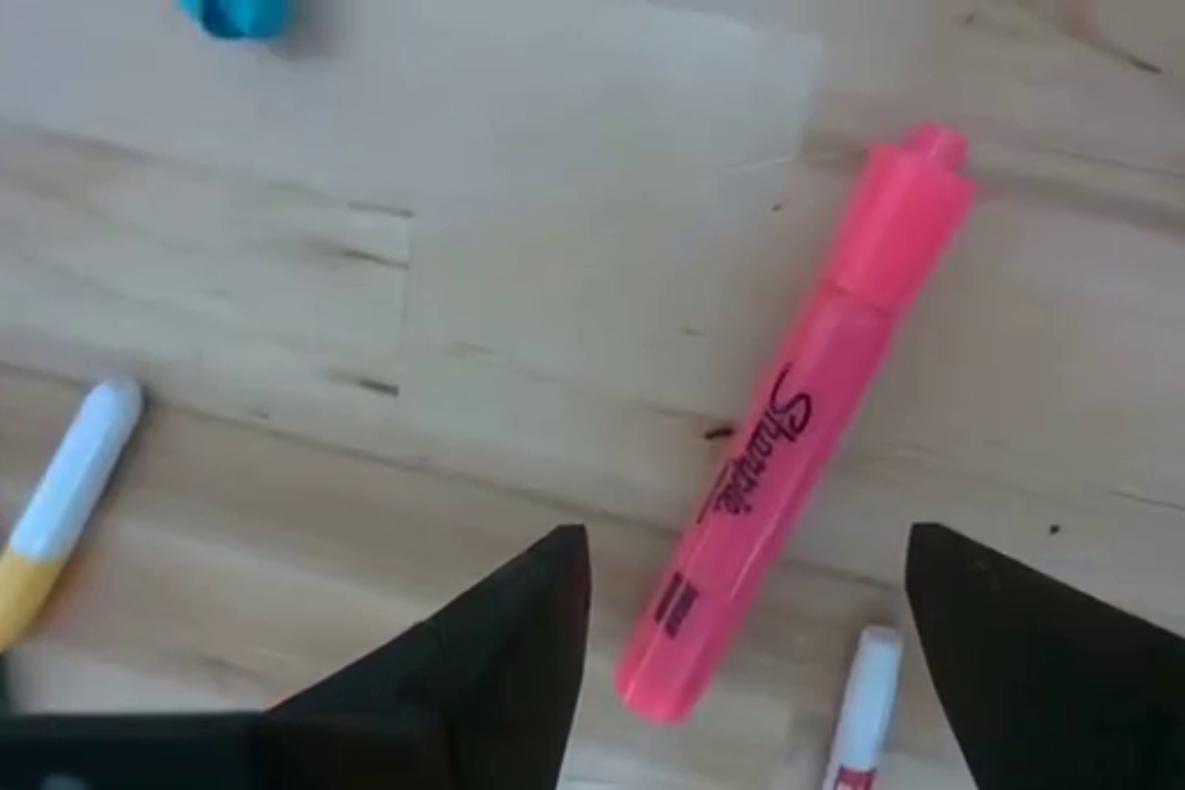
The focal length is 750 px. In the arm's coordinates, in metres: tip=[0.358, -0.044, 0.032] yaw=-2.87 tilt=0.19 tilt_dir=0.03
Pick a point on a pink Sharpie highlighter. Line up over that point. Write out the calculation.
Pink Sharpie highlighter: pixel (795, 428)
Where the gripper would land: (764, 477)
Error right in the picture ≈ 0.005 m
Error up in the picture ≈ 0.010 m
Picture right, in the arm's axes = (cos(yaw), sin(yaw)) = (cos(-2.87), sin(-2.87)) = (-0.963, -0.268)
Picture up, in the arm's axes = (-sin(yaw), cos(yaw)) = (0.268, -0.963)
Move = error right · picture right + error up · picture up = 0.005 · (-0.963, -0.268) + 0.010 · (0.268, -0.963) = (-0.002, -0.011) m
Target = tip + move = (0.358, -0.044) + (-0.002, -0.011) = (0.356, -0.055) m
Distance to move = √((-0.002)² + (-0.011)²) = 0.011 m
Lined up before moving (within 0.02 m)? 0.011 < 0.02, so yes
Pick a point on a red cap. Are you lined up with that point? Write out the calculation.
Red cap: pixel (853, 738)
Where the gripper would land: (764, 477)
Error right in the picture ≈ 0.021 m
Error up in the picture ≈ -0.060 m
Picture right, in the arm's axes = (cos(yaw), sin(yaw)) = (cos(-2.87), sin(-2.87)) = (-0.963, -0.268)
Picture up, in the arm's axes = (-sin(yaw), cos(yaw)) = (0.268, -0.963)
Move = error right · picture right + error up · picture up = 0.021 · (-0.963, -0.268) + (-0.060) · (0.268, -0.963) = (-0.036, 0.052) m
Target = tip + move = (0.358, -0.044) + (-0.036, 0.052) = (0.322, 0.008) m
Distance to move = √((-0.036)² + 0.052²) = 0.063 m
Lined up (within 0.02 m)? 0.063 ≥ 0.02, so no
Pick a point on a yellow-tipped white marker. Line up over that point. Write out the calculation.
Yellow-tipped white marker: pixel (56, 513)
Where the gripper would land: (764, 477)
Error right in the picture ≈ -0.163 m
Error up in the picture ≈ -0.023 m
Picture right, in the arm's axes = (cos(yaw), sin(yaw)) = (cos(-2.87), sin(-2.87)) = (-0.963, -0.268)
Picture up, in the arm's axes = (-sin(yaw), cos(yaw)) = (0.268, -0.963)
Move = error right · picture right + error up · picture up = -0.163 · (-0.963, -0.268) + (-0.023) · (0.268, -0.963) = (0.151, 0.066) m
Target = tip + move = (0.358, -0.044) + (0.151, 0.066) = (0.509, 0.022) m
Distance to move = √(0.151² + 0.066²) = 0.165 m
Lined up before moving (within 0.02 m)? 0.165 ≥ 0.02, so no
